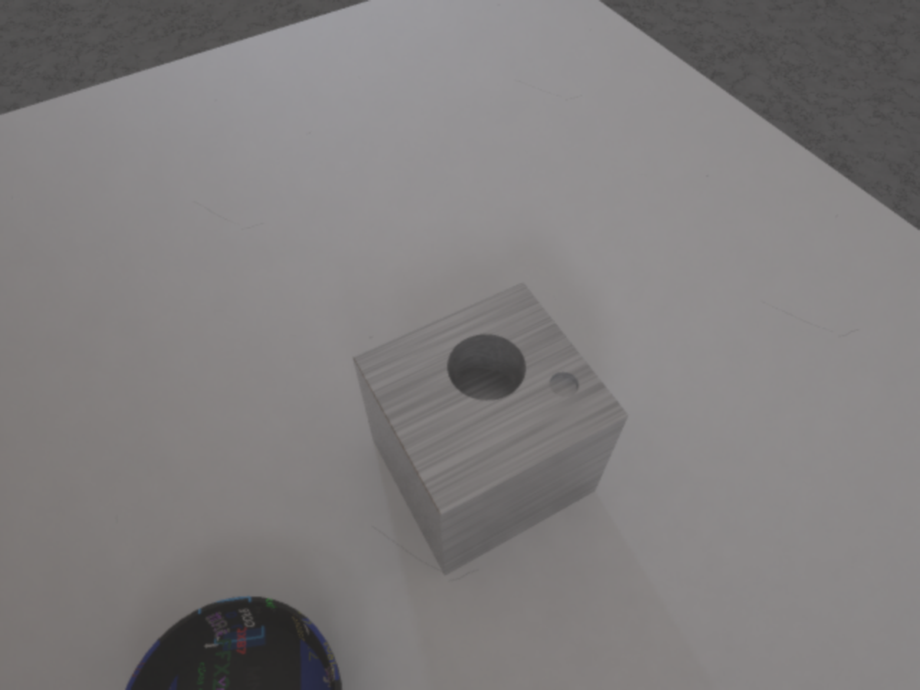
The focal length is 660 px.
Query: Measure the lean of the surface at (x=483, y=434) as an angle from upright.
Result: around 90°
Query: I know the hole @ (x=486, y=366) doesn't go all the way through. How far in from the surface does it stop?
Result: around 26 mm
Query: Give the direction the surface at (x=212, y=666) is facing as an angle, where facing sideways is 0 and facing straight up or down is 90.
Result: around 90°
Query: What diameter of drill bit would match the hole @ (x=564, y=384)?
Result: around 11 mm
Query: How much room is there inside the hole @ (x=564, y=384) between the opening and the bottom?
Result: around 4 mm
